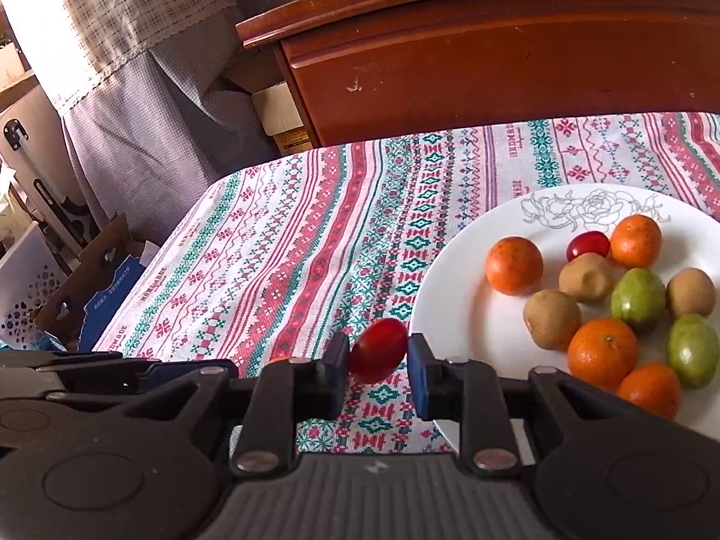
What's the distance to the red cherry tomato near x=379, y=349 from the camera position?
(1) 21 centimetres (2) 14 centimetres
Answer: 2
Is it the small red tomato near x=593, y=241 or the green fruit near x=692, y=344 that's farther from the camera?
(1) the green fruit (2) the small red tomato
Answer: 2
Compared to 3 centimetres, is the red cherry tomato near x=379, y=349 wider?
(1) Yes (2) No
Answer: 2
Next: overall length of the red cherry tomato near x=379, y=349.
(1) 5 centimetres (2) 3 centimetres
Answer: 2
